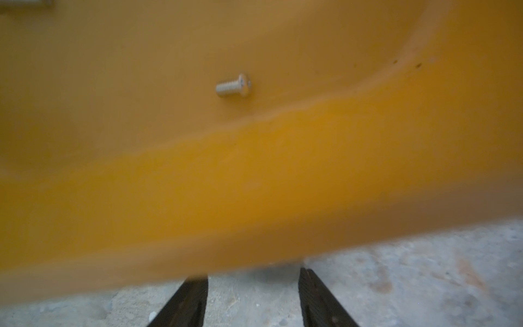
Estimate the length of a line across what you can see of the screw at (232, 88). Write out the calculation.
Physical span ≈ 1.4 cm
Endpoints: (218, 95), (250, 81)
Span in the image = √((250 − 218)² + (95 − 81)²) = 35 px
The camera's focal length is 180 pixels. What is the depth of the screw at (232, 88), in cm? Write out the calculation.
Distance from the camera = focal length × physical span ÷ span in the image = 180 × 1.4 ÷ 35 = 7.2 cm
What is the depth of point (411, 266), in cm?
9.0
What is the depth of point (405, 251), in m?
0.09
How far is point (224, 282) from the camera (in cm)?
10.2
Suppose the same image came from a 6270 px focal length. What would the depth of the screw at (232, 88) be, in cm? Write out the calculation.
Distance from the camera = focal length × physical span ÷ span in the image = 6270 × 1.4 ÷ 35 = 250.8 cm
